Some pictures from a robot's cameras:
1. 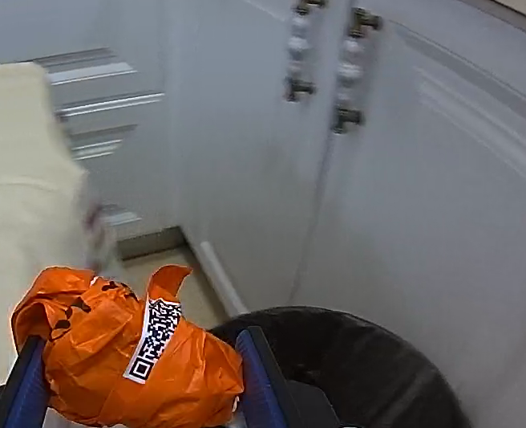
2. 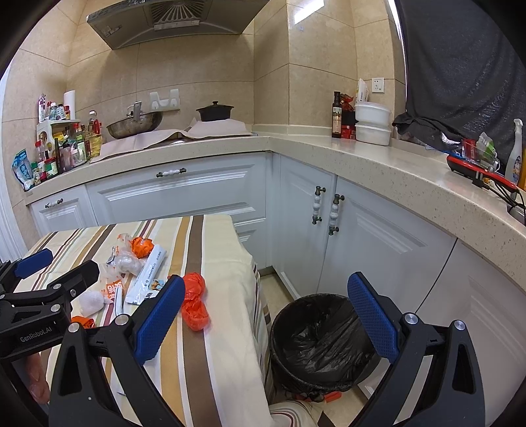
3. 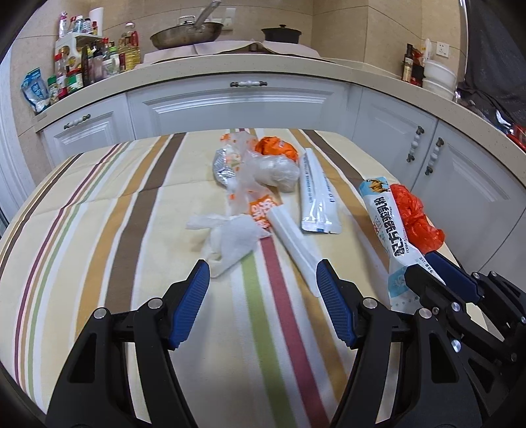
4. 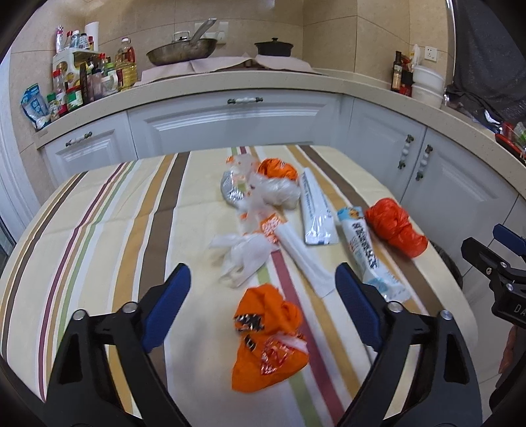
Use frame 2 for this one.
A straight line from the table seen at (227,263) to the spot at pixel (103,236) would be three hundred eighty-seven millimetres long.
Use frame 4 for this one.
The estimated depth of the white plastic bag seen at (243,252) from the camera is one hundred seventy-four millimetres.
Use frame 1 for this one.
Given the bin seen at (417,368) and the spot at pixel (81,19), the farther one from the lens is the spot at pixel (81,19).
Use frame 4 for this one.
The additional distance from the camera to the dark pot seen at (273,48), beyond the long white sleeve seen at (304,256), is four hundred ninety-nine millimetres.
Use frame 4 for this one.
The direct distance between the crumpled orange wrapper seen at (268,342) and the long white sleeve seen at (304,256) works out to ninety-nine millimetres.
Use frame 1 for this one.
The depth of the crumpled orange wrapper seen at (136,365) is ninety-seven millimetres.
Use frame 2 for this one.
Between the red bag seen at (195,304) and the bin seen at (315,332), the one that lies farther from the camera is the bin.
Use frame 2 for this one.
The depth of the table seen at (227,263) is three hundred fifty-five millimetres.
